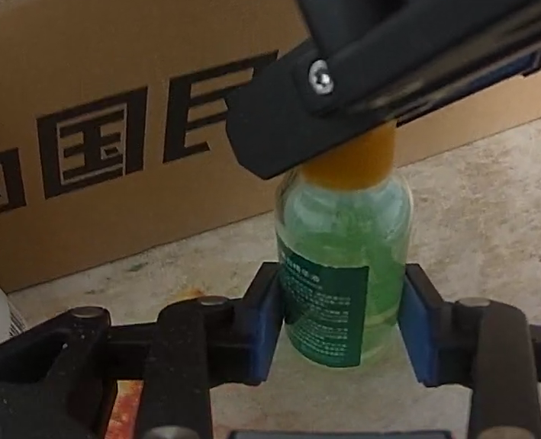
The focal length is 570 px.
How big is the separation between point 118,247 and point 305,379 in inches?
3.12

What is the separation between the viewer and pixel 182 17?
0.462 ft

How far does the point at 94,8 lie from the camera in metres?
0.131

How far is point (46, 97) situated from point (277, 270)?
77 mm

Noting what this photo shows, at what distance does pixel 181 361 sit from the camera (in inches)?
3.42

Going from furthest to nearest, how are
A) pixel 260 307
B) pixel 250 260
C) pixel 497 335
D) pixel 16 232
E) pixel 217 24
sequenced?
pixel 250 260 > pixel 16 232 > pixel 217 24 > pixel 260 307 > pixel 497 335

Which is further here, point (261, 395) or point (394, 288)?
point (261, 395)

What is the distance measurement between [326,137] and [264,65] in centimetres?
7.9

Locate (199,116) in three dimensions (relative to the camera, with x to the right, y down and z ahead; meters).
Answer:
(-0.021, -0.030, 0.167)

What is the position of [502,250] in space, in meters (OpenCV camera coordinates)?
(0.081, 0.012, 0.188)

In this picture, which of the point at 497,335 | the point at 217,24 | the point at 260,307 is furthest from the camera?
the point at 217,24

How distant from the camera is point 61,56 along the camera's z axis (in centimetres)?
13.7

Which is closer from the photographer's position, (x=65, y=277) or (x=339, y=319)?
(x=339, y=319)

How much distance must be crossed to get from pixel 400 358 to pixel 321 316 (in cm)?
5.0

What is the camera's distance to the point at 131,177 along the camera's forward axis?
175 mm

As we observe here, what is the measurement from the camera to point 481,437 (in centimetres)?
6.4

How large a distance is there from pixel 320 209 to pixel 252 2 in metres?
0.065

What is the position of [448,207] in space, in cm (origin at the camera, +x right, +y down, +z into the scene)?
(6.6, -0.4, 20.4)

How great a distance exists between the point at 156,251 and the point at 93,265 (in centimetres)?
2.4

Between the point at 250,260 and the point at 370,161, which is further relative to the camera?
the point at 250,260

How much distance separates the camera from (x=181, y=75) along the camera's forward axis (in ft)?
0.504

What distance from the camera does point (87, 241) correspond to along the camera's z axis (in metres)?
0.188

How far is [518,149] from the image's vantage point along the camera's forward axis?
220 mm
